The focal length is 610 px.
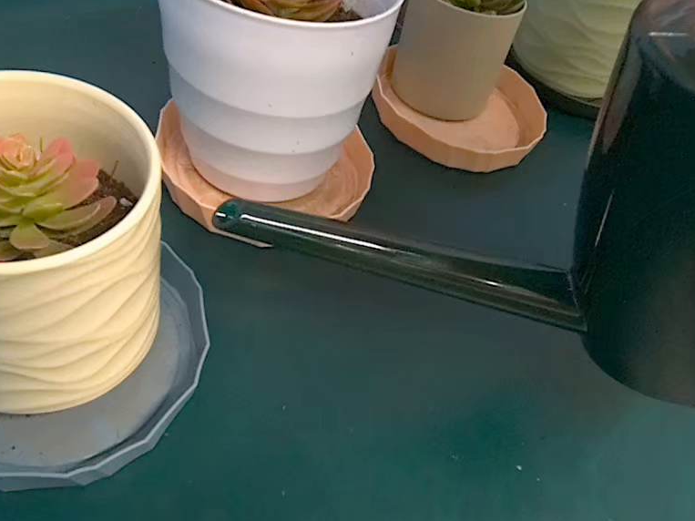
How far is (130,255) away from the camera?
0.720 ft

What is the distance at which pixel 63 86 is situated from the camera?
24.9 cm

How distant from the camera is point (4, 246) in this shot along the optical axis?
8.93 inches

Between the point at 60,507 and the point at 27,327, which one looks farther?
the point at 60,507

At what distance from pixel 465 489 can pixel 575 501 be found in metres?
0.06

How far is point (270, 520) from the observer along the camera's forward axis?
0.26m

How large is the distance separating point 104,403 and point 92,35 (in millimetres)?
283

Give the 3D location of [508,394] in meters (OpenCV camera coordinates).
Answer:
(0.084, 0.067, 0.326)

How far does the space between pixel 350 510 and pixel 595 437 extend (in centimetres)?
13.9

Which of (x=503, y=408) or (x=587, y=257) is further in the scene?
(x=503, y=408)

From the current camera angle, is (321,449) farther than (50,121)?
Yes

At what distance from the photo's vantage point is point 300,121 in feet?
1.03

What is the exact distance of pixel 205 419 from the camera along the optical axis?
279 mm

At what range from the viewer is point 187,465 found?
0.26 meters

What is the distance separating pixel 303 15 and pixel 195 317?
16.0 centimetres

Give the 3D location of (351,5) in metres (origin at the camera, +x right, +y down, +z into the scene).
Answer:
(0.001, -0.136, 0.351)

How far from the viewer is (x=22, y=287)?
0.650 ft
